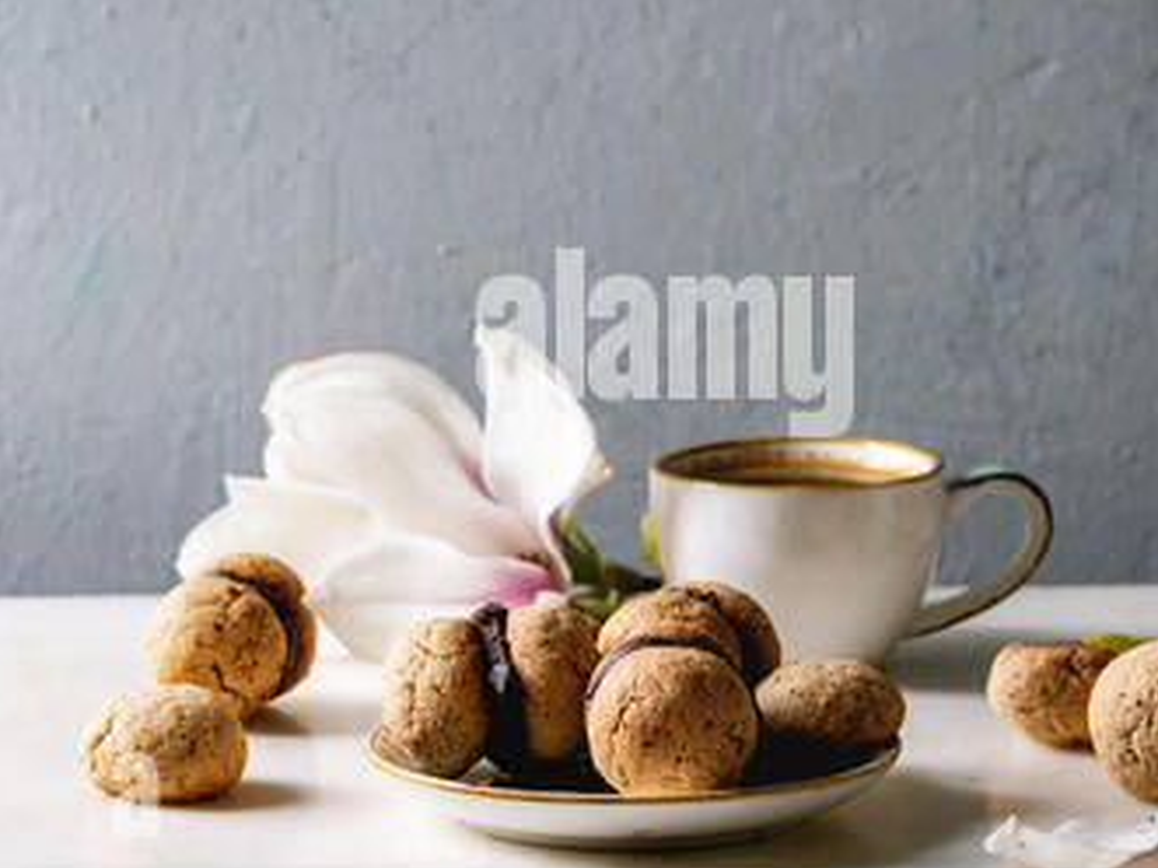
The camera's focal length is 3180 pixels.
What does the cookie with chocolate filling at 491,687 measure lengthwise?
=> 5.1 centimeters
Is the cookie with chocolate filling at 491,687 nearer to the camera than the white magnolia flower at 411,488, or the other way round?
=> The cookie with chocolate filling
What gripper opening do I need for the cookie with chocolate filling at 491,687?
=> 3.6 centimeters
